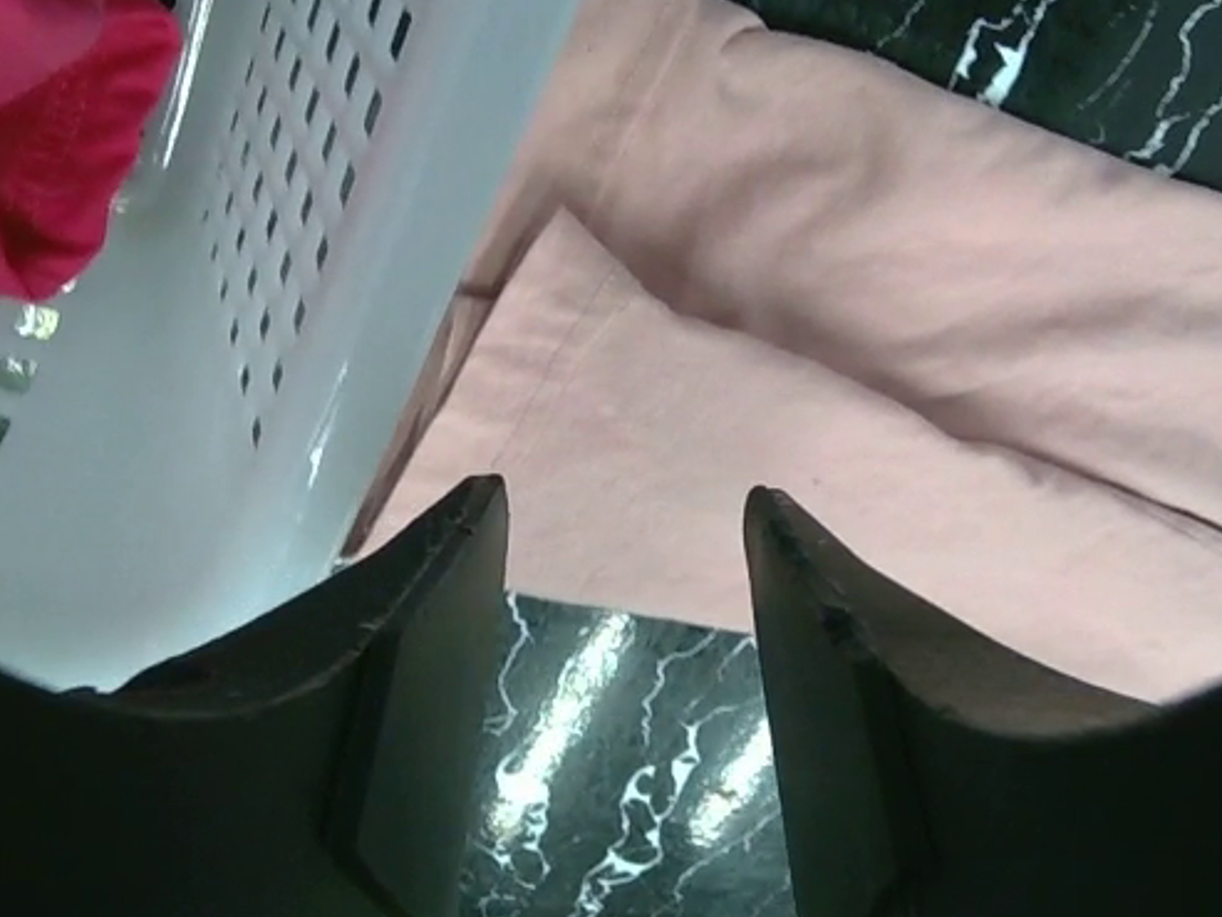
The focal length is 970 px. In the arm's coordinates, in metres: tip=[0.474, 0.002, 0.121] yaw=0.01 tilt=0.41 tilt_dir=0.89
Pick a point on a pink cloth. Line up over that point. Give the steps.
Pink cloth: at (8, 58)
Where the gripper would land: (524, 259)
Error right in the picture ≈ -0.076 m
Error up in the picture ≈ 0.062 m
Picture right, in the arm's axes = (cos(yaw), sin(yaw)) = (cos(0.01), sin(0.01)) = (1.000, 0.010)
Picture up, in the arm's axes = (-sin(yaw), cos(yaw)) = (-0.010, 1.000)
Move = error right * picture right + error up * picture up = -0.076 * (1.000, 0.010) + 0.062 * (-0.010, 1.000) = (-0.077, 0.061) m
Target = tip + move = (0.474, 0.002) + (-0.077, 0.061) = (0.397, 0.063) m
Length of the move = sqrt((-0.077)^2 + 0.061^2) = 0.098 m
Lined up before the move (within 0.02 m)? 0.098 >= 0.02, so no
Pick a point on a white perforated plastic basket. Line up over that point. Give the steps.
White perforated plastic basket: at (102, 474)
Where the gripper would land: (524, 259)
Error right in the picture ≈ -0.082 m
Error up in the picture ≈ -0.006 m
Picture right, in the arm's axes = (cos(yaw), sin(yaw)) = (cos(0.01), sin(0.01)) = (1.000, 0.010)
Picture up, in the arm's axes = (-sin(yaw), cos(yaw)) = (-0.010, 1.000)
Move = error right * picture right + error up * picture up = -0.082 * (1.000, 0.010) + (-0.006) * (-0.010, 1.000) = (-0.082, -0.007) m
Target = tip + move = (0.474, 0.002) + (-0.082, -0.007) = (0.392, -0.005) m
Length of the move = sqrt((-0.082)^2 + (-0.007)^2) = 0.082 m
Lined up before the move (within 0.02 m)? 0.082 >= 0.02, so no
